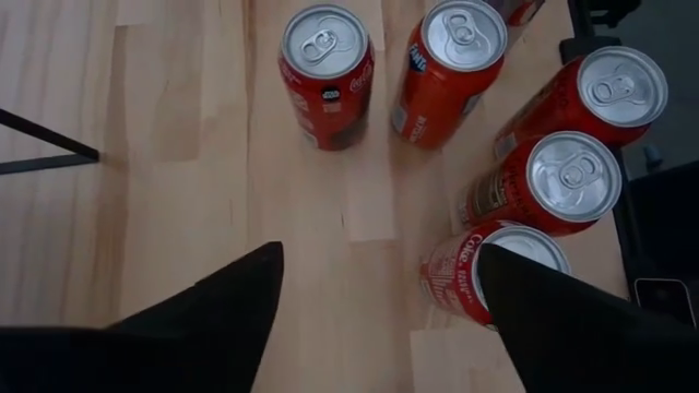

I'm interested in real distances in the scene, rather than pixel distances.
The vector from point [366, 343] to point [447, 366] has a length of 7.0 centimetres.
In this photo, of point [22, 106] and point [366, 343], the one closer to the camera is point [366, 343].
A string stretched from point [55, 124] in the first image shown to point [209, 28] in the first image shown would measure 17.8 centimetres.
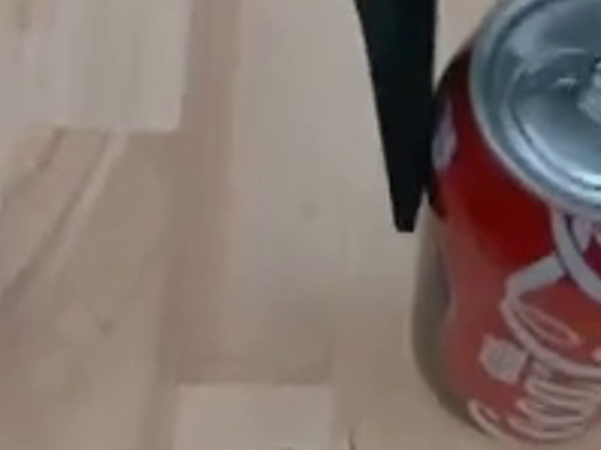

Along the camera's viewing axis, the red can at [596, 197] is 15.4 centimetres out.
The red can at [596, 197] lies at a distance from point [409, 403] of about 12.4 centimetres.
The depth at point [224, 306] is 28.0 centimetres.
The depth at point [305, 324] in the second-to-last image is 30.3 centimetres.
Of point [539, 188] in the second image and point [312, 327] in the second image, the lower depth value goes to point [539, 188] in the second image.
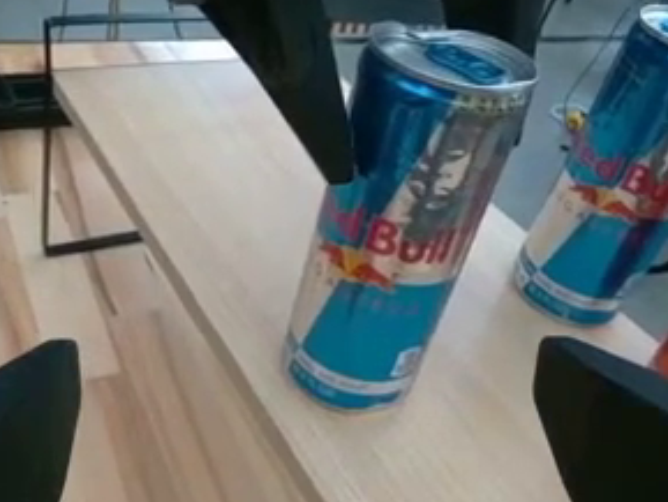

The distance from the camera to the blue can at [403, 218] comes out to 23.5 centimetres.
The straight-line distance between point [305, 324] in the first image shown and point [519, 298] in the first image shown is 24.7 centimetres.
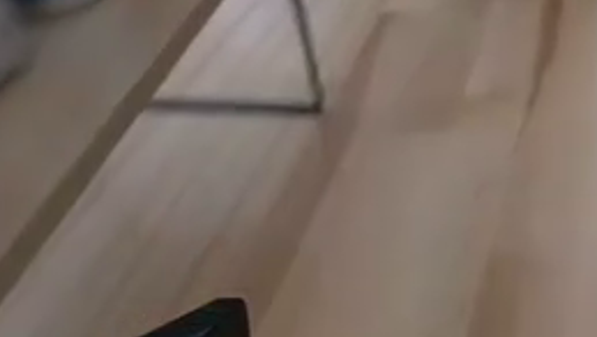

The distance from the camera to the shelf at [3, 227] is 25.8 centimetres.
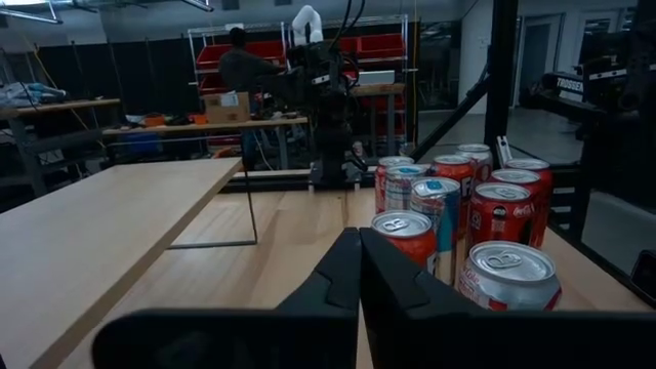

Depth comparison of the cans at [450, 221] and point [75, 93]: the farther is point [75, 93].
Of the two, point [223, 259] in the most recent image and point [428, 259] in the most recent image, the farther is point [223, 259] in the most recent image.
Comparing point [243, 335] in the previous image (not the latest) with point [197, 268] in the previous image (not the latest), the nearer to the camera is point [243, 335] in the previous image (not the latest).
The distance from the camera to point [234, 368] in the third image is 29.6 centimetres.
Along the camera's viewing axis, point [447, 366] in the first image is 29.5 centimetres out.
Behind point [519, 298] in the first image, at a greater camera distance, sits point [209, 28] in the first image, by 27.8 centimetres.
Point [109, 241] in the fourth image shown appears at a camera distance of 47.2 centimetres.
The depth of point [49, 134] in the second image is 30.8 centimetres.
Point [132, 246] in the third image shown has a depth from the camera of 56.5 centimetres.
